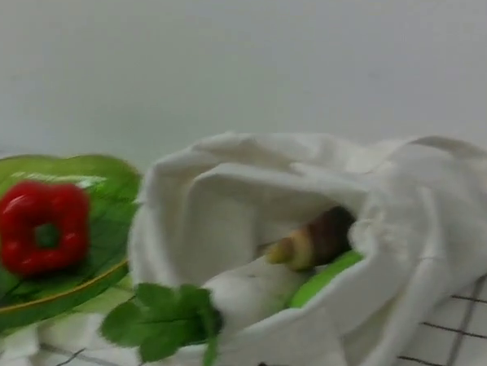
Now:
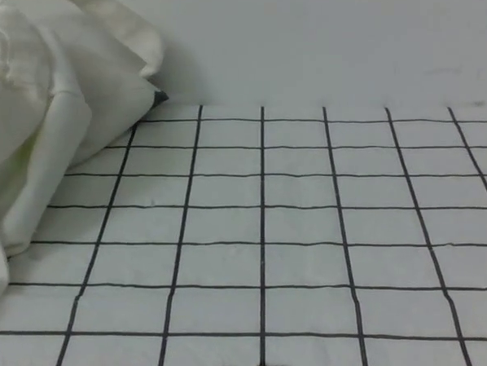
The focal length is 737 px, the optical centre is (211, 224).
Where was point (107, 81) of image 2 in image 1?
[465, 237]
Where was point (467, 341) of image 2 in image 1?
out of view
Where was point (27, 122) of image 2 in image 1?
[393, 283]
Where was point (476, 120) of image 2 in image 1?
out of view
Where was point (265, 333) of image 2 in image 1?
out of view
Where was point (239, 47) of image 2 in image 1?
out of view
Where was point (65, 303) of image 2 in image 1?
out of view
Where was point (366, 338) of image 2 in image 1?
out of view
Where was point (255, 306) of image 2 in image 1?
out of view
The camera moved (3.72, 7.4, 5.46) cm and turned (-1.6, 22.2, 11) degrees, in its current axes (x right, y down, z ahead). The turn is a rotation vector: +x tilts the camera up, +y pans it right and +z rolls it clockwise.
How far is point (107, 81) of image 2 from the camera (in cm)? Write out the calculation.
In image 1: (465, 237)
Lens distortion: small
Corrected for the turn = (465, 237) rotated by (1.6, -22.2, -11) degrees = (168, 197)
Parallax in y = 197 − 81 = 116 px
Pixels from centre = 197 − 224 = -27 px
Depth = (focal length × move down − pixels from centre × move ahead) ÷ parallax = (737 × 7.4 − (-27) × 5.46) ÷ 116 = (5453.8 − (-147.42)) ÷ 116 = 5601.22 ÷ 116 = 48.3 cm
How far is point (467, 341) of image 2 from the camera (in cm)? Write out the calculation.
In image 1: out of view, so can't triangulate
Estimated depth ≈ 34.1 cm
